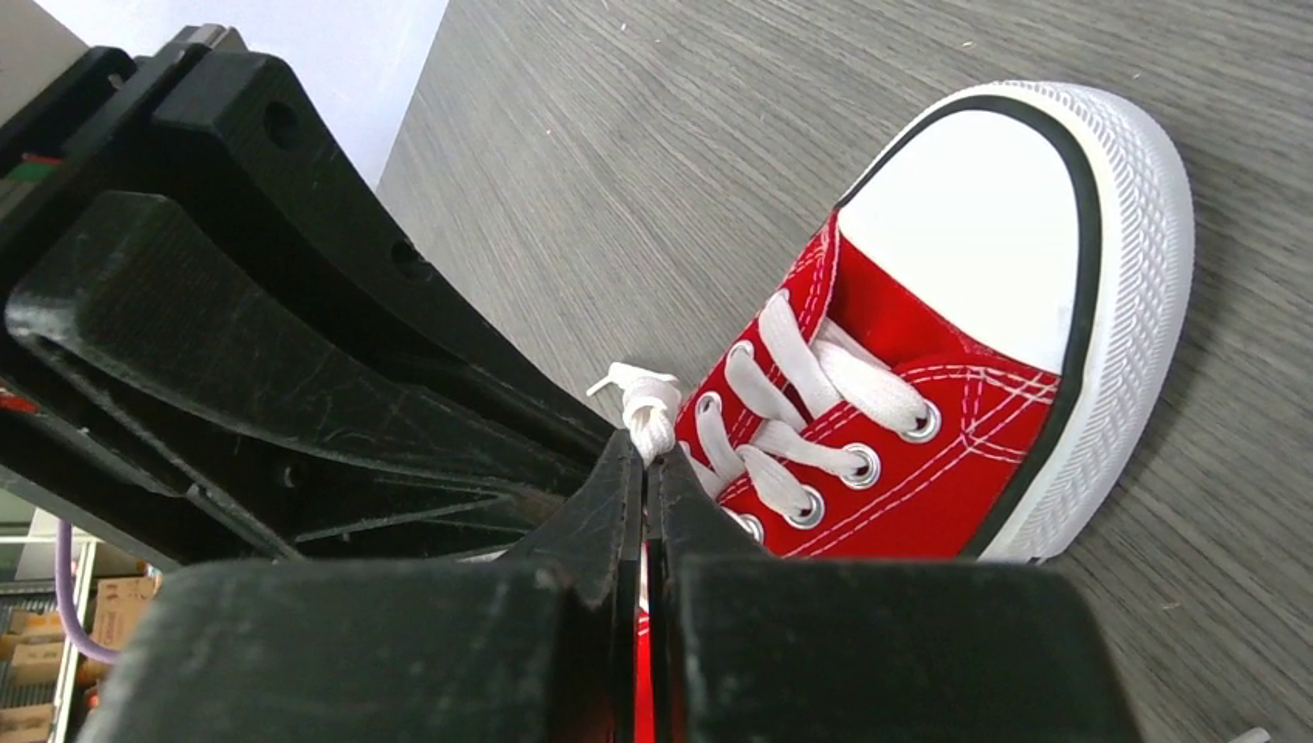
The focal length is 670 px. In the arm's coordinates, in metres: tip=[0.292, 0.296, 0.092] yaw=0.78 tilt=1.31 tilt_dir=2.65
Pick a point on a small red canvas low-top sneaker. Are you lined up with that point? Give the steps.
Small red canvas low-top sneaker: pixel (909, 424)
Going straight down, the gripper lands at: (646, 449)
Error right in the image ≈ 0.045 m
Error up in the image ≈ 0.004 m
Image right, in the arm's axes = (cos(yaw), sin(yaw)) = (cos(0.78), sin(0.78)) = (0.711, 0.703)
Image up, in the arm's axes = (-sin(yaw), cos(yaw)) = (-0.703, 0.711)
Move = error right × image right + error up × image up = 0.045 × (0.711, 0.703) + 0.004 × (-0.703, 0.711) = (0.029, 0.034) m
Target = tip + move = (0.292, 0.296) + (0.029, 0.034) = (0.321, 0.330) m
Distance to move = √(0.029² + 0.034²) = 0.045 m
Lined up (within 0.02 m)? 0.045 ≥ 0.02, so no
